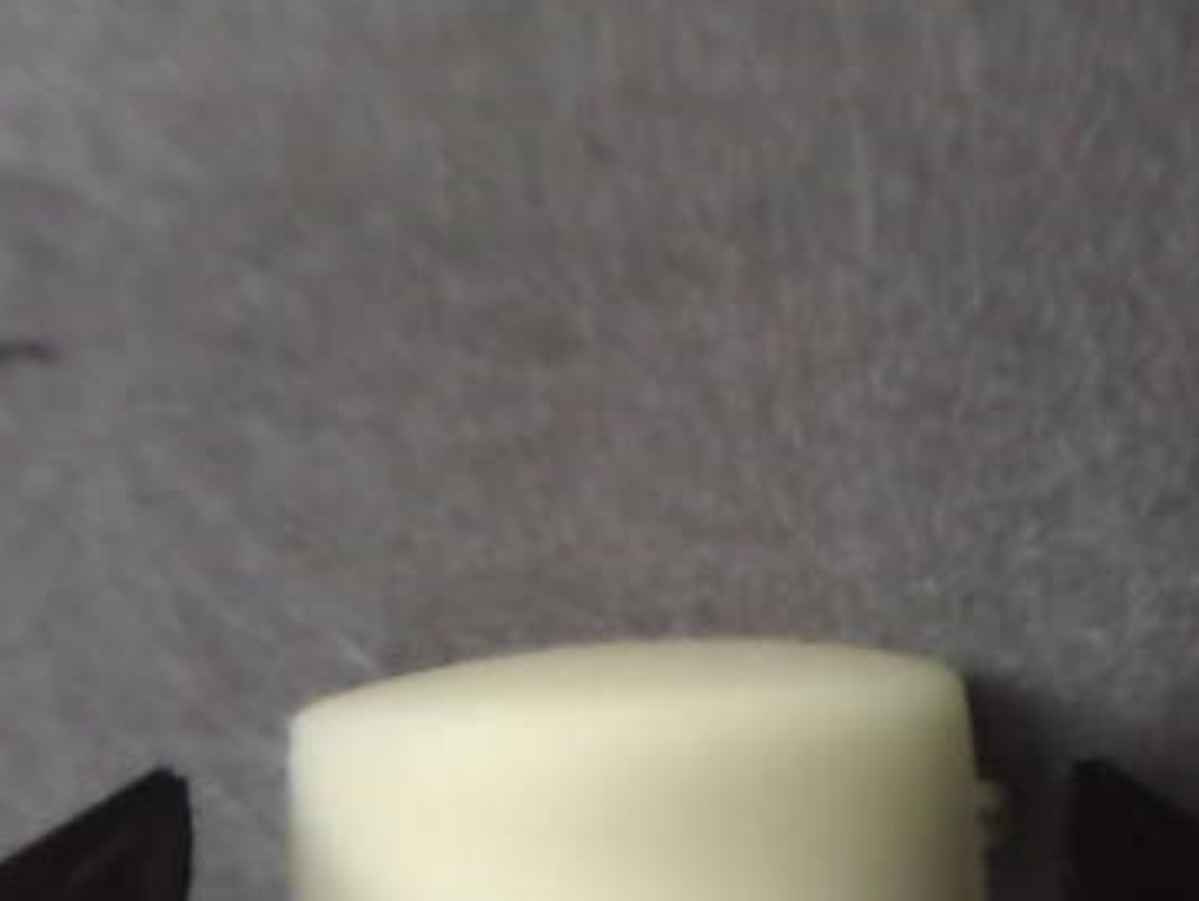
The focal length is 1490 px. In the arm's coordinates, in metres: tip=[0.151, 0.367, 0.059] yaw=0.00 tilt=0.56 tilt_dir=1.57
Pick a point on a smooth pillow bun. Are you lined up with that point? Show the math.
Smooth pillow bun: pixel (634, 879)
Going straight down, the gripper lands at: (641, 817)
Offset right in the picture ≈ 0.000 m
Offset up in the picture ≈ -0.004 m
Picture right, in the arm's axes = (cos(yaw), sin(yaw)) = (cos(0.00), sin(0.00)) = (1.000, 0.000)
Picture up, in the arm's axes = (-sin(yaw), cos(yaw)) = (0.000, 1.000)
Move = offset right × picture right + offset up × picture up = 0.000 × (1.000, 0.000) + (-0.004) × (0.000, 1.000) = (0.000, -0.004) m
Goal = tip + move = (0.151, 0.367) + (0.000, -0.004) = (0.151, 0.363) m
Distance to move = √(0.000² + (-0.004)²) = 0.004 m
Lined up (within 0.02 m)? 0.004 < 0.02, so yes
